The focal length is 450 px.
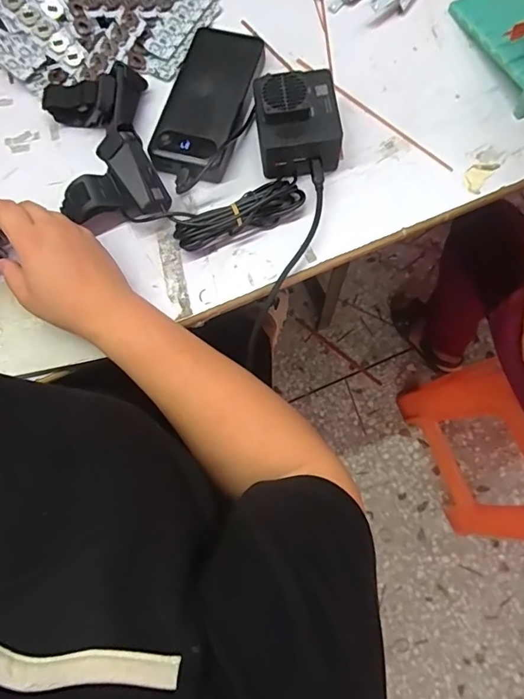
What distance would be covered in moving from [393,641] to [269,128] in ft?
3.670

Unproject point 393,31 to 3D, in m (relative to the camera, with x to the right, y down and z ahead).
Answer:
(0.137, -0.334, 0.475)

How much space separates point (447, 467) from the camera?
40.63 inches

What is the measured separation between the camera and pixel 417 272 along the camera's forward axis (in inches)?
49.21

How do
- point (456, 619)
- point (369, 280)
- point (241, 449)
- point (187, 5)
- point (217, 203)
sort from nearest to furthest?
point (241, 449) → point (217, 203) → point (187, 5) → point (456, 619) → point (369, 280)

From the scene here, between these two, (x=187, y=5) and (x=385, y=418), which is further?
(x=385, y=418)

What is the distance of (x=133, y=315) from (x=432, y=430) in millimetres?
873

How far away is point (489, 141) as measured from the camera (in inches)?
17.11

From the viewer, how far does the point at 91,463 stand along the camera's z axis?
0.244 m

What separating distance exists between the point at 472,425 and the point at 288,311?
55.1 centimetres

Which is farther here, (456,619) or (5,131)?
(456,619)

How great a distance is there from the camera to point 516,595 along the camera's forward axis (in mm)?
1055

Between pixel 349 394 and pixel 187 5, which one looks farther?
pixel 349 394

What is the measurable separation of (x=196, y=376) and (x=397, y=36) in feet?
1.372

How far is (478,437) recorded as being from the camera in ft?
3.735

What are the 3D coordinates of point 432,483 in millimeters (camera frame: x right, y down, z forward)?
(422, 332, 1123)

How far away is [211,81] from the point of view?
445 millimetres

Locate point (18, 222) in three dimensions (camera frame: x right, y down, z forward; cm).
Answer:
(-18.9, -9.9, 35.2)

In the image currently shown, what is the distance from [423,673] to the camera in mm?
1014

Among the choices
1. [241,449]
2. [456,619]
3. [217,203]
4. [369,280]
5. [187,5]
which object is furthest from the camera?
[369,280]

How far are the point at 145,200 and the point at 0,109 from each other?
23.2cm

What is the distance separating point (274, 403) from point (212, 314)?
117 mm

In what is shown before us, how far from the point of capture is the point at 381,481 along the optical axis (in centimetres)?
111.7
